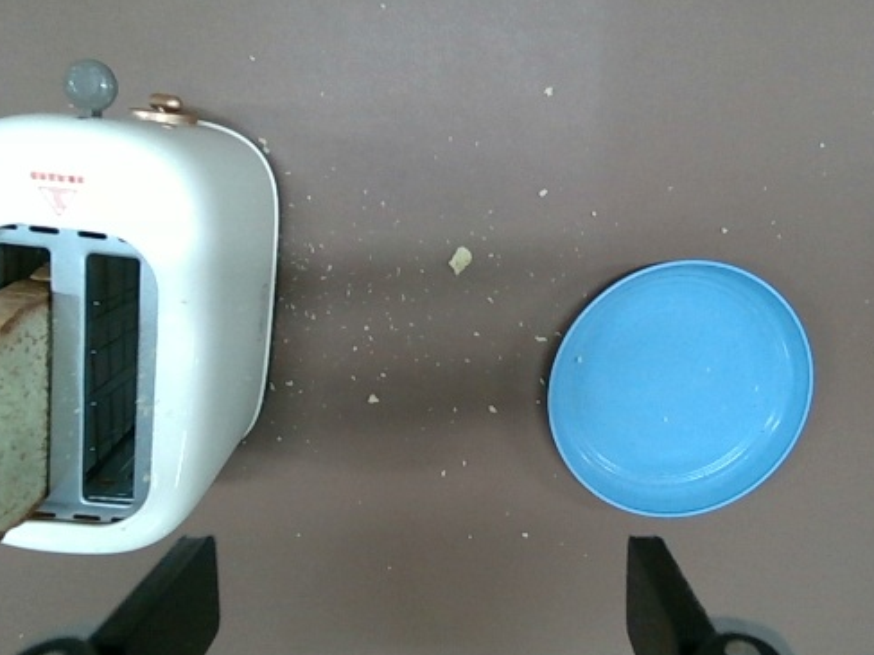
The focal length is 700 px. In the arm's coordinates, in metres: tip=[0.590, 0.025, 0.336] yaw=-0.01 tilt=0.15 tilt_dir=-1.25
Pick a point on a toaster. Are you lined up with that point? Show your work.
Toaster: at (149, 209)
Spot straight below the gripper: (429, 264)
Error right in the picture ≈ -0.127 m
Error up in the picture ≈ 0.063 m
Picture right, in the arm's axes = (cos(yaw), sin(yaw)) = (cos(-0.01), sin(-0.01)) = (1.000, -0.010)
Picture up, in the arm's axes = (-sin(yaw), cos(yaw)) = (0.010, 1.000)
Move = error right · picture right + error up · picture up = -0.127 · (1.000, -0.010) + 0.063 · (0.010, 1.000) = (-0.126, 0.064) m
Target = tip + move = (0.590, 0.025) + (-0.126, 0.064) = (0.464, 0.089) m
Length of the move = √((-0.126)² + 0.064²) = 0.141 m
Lined up (within 0.02 m)? 0.141 ≥ 0.02, so no
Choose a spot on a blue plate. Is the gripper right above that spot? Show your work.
Blue plate: at (681, 395)
Spot straight below the gripper: (429, 264)
Error right in the picture ≈ 0.189 m
Error up in the picture ≈ -0.106 m
Picture right, in the arm's axes = (cos(yaw), sin(yaw)) = (cos(-0.01), sin(-0.01)) = (1.000, -0.010)
Picture up, in the arm's axes = (-sin(yaw), cos(yaw)) = (0.010, 1.000)
Move = error right · picture right + error up · picture up = 0.189 · (1.000, -0.010) + (-0.106) · (0.010, 1.000) = (0.188, -0.108) m
Target = tip + move = (0.590, 0.025) + (0.188, -0.108) = (0.778, -0.083) m
Length of the move = √(0.188² + (-0.108)²) = 0.217 m
Lined up (within 0.02 m)? 0.217 ≥ 0.02, so no
